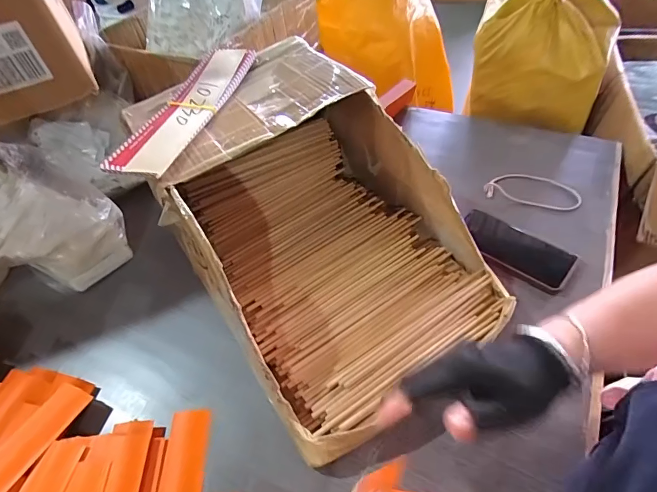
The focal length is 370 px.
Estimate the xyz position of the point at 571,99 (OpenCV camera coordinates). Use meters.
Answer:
(0.505, -0.305, 0.764)

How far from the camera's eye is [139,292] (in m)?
0.562

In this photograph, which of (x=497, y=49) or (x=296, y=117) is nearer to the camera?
(x=296, y=117)

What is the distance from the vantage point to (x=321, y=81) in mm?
479

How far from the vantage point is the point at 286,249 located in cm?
51.5

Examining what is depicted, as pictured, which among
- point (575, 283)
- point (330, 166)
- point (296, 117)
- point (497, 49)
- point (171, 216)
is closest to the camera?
point (171, 216)

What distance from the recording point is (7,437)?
40.8 cm

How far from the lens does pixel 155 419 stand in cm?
44.9

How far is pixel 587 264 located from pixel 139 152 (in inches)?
23.40

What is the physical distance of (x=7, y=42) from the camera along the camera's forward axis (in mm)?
480

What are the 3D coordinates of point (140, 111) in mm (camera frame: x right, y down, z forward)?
(-258, -186, 506)

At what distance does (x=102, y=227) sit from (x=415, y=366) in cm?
49.4

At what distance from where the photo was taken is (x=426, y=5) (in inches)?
38.59

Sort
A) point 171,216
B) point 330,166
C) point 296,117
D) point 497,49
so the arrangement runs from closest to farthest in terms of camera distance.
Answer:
point 171,216 → point 296,117 → point 330,166 → point 497,49

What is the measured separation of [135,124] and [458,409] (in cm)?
49.8

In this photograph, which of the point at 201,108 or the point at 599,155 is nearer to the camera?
the point at 201,108

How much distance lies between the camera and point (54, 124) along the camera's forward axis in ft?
2.088

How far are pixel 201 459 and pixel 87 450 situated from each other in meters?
0.126

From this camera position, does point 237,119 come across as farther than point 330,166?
No

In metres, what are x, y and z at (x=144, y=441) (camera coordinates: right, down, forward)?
(-0.206, 0.220, 0.413)

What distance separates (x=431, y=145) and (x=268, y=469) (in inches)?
24.92

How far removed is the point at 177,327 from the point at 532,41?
821 millimetres

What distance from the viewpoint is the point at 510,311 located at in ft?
1.420
